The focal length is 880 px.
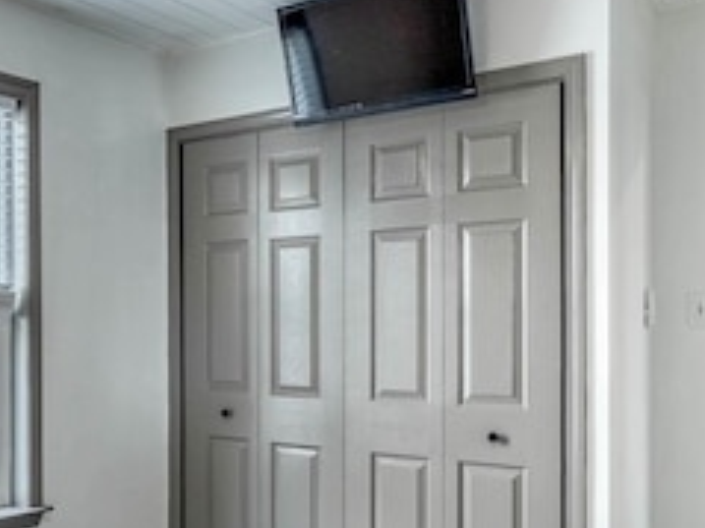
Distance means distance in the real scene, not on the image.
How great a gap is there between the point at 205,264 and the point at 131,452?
0.84 m

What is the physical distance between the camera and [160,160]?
146 inches

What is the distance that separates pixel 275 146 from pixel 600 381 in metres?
1.47

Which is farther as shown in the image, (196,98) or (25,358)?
(196,98)

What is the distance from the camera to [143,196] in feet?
11.8

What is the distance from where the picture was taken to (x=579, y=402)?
9.40ft

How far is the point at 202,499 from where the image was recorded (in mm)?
3562

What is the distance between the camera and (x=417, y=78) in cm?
309

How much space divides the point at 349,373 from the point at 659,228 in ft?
4.13

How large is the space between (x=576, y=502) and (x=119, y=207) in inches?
78.9

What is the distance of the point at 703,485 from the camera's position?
335 centimetres

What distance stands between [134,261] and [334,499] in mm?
1250

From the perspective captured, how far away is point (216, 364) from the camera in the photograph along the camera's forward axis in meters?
3.55

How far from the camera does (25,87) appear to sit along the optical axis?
309 centimetres

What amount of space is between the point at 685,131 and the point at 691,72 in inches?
8.3

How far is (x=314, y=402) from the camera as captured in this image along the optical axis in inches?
131

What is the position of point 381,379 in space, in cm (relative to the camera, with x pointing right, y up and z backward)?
(9, -42, -320)

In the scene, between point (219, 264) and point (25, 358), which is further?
point (219, 264)

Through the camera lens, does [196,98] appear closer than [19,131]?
No

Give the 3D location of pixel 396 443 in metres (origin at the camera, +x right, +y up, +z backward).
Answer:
(0.14, -0.65, -3.15)

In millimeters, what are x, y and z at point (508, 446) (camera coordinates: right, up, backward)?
(490, -609, -2962)
